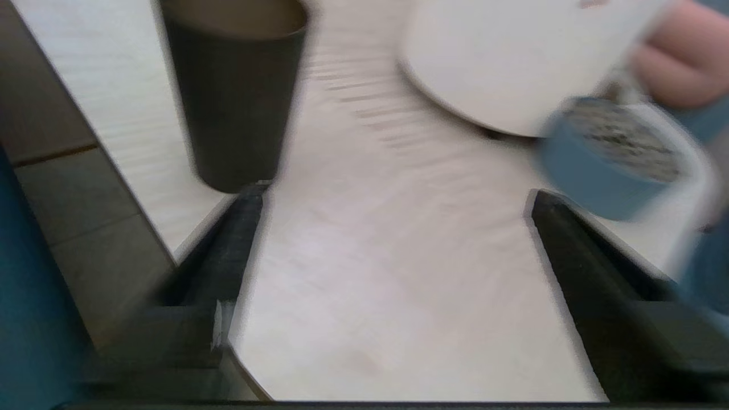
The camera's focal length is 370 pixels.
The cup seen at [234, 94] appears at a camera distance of 20.8 centimetres.
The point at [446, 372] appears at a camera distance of 21.7 centimetres.
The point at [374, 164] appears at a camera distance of 32.5 centimetres.
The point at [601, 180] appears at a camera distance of 33.0 centimetres.
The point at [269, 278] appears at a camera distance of 23.0 centimetres.
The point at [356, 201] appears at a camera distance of 29.1 centimetres.
